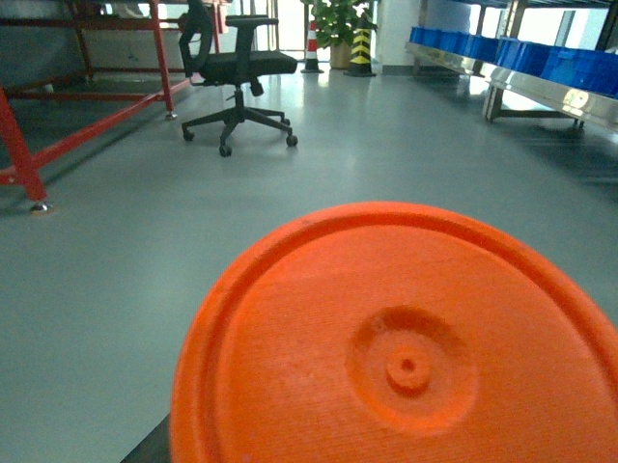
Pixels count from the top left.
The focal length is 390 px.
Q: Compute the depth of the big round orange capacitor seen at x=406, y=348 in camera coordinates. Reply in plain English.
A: About 0.085 m.
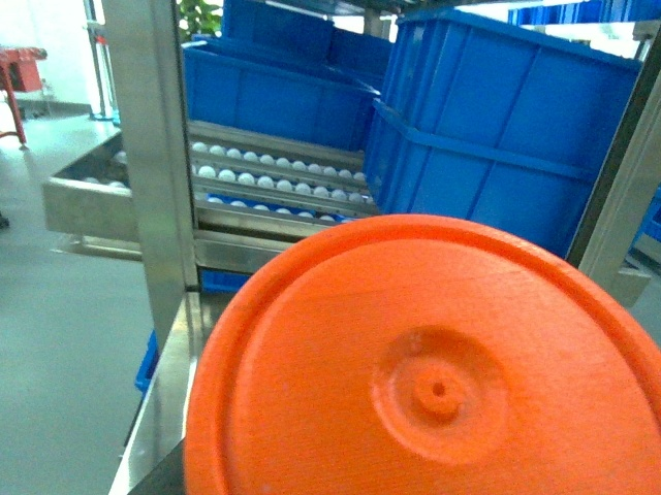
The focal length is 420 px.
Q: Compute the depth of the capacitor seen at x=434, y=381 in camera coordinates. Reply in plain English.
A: About 0.073 m.
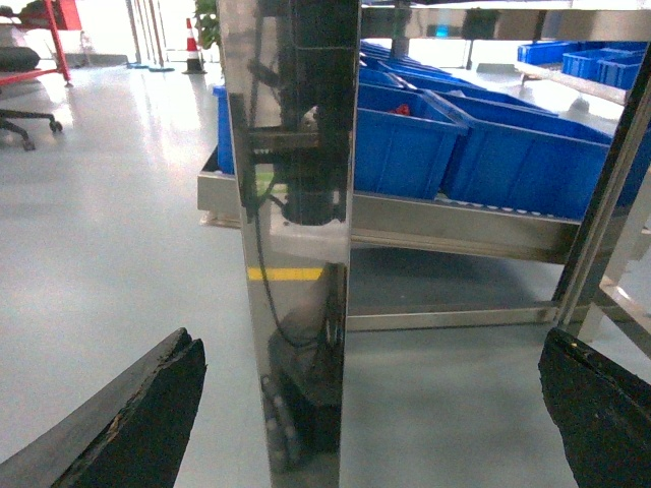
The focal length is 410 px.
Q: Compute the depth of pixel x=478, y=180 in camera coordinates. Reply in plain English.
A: About 0.865 m.
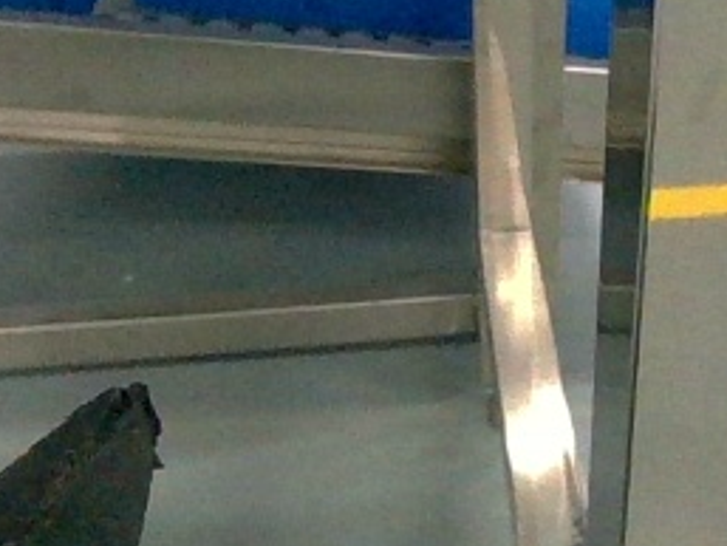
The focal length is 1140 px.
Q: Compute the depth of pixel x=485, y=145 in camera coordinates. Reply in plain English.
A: About 0.763 m.
